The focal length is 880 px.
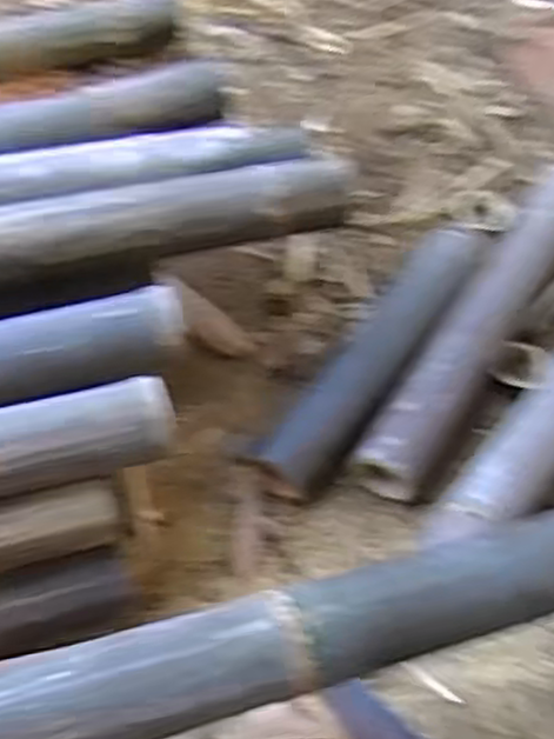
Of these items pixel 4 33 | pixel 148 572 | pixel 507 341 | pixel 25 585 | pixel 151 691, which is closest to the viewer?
pixel 151 691

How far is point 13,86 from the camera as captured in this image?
1209mm

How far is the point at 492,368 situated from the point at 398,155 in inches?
13.40

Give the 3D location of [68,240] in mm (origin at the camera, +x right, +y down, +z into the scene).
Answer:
(-194, -118, 831)

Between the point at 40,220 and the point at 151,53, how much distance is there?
1.564 feet

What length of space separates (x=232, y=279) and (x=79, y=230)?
279 millimetres

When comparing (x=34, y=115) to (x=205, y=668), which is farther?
(x=34, y=115)

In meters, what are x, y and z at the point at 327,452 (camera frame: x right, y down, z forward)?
(0.053, 0.089, 0.935)

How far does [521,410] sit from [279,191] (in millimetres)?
358

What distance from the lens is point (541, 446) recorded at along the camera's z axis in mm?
945

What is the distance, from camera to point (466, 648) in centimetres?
83.0

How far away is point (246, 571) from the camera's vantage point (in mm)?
888

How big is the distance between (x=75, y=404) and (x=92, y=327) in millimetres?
71

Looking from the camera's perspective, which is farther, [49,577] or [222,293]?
[222,293]

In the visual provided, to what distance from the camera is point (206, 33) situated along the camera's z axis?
128.1cm

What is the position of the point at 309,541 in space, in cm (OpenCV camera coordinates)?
(3.4, 17.9, 89.9)

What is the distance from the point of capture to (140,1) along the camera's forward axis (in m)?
1.27

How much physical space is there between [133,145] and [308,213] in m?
0.19

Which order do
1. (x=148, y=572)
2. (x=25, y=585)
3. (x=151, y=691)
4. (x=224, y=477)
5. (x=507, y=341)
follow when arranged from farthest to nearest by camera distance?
(x=507, y=341) > (x=224, y=477) > (x=148, y=572) > (x=25, y=585) > (x=151, y=691)

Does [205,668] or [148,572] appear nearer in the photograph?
[205,668]

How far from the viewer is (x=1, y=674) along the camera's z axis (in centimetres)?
50.9

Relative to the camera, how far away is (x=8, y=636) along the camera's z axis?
2.575 feet

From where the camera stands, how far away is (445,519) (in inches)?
33.66
